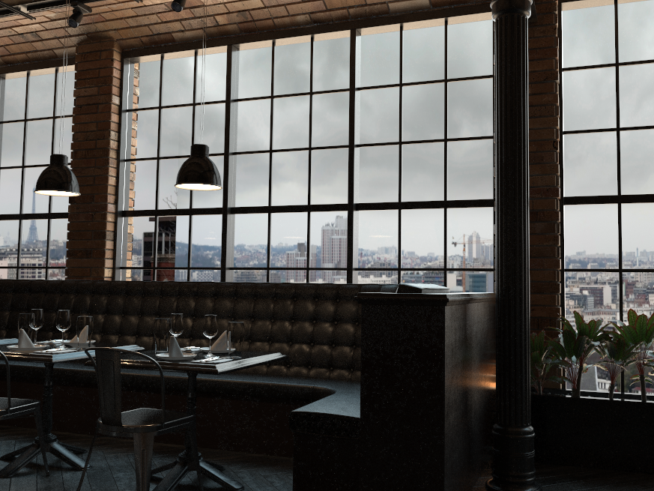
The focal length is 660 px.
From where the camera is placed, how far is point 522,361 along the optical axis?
391 centimetres

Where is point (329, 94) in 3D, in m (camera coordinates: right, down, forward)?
(0.02, -1.35, 5.91)

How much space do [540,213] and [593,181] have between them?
1.66 ft

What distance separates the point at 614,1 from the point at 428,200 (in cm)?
210

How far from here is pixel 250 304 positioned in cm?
540

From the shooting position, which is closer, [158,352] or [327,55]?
[158,352]

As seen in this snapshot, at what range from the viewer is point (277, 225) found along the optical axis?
602cm

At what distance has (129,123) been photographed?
670 centimetres

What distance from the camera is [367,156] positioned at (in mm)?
5743

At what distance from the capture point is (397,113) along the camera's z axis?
567 centimetres

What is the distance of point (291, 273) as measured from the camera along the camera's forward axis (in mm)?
5935

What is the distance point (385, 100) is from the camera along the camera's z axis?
5.71m

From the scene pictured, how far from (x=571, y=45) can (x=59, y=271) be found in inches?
209

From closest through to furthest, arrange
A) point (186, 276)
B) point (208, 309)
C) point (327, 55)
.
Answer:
point (208, 309) < point (327, 55) < point (186, 276)

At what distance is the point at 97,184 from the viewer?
21.5 ft

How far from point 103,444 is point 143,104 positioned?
3.33 meters

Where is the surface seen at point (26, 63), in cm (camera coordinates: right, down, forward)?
(-322, -195, 717)

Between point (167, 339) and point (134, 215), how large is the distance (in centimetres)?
267

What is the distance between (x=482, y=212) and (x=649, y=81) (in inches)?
62.2

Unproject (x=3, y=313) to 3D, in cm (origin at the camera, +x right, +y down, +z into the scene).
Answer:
(-302, 64, 628)

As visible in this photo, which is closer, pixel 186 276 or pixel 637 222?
pixel 637 222

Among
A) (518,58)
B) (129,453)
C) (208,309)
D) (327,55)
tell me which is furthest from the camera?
(327,55)

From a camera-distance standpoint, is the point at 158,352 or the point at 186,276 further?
the point at 186,276
